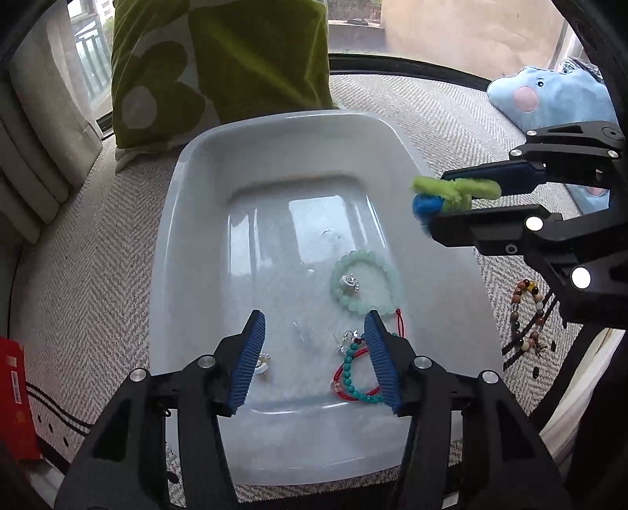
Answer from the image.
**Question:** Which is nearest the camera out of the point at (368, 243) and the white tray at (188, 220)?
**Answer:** the white tray at (188, 220)

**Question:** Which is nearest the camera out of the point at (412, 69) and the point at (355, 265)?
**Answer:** the point at (355, 265)

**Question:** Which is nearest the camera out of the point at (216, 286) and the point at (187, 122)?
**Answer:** the point at (216, 286)

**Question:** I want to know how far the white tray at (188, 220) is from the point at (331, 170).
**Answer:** 6.3 inches

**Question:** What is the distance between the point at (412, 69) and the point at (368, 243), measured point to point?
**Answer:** 21.1 inches

